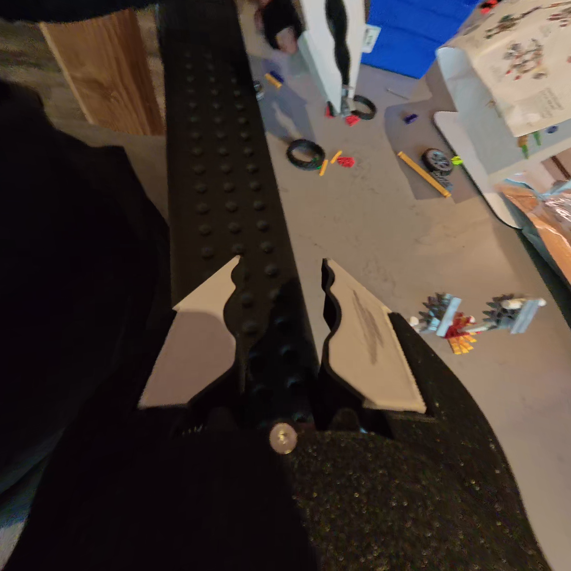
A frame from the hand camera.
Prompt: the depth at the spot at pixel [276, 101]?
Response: Approx. 12.3 in

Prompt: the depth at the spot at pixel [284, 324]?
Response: Approx. 7.0 in

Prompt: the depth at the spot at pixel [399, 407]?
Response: Approx. 2.4 in

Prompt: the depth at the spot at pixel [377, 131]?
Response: Approx. 13.2 in

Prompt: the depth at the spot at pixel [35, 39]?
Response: Approx. 49.8 in

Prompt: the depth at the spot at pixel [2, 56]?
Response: Approx. 46.3 in

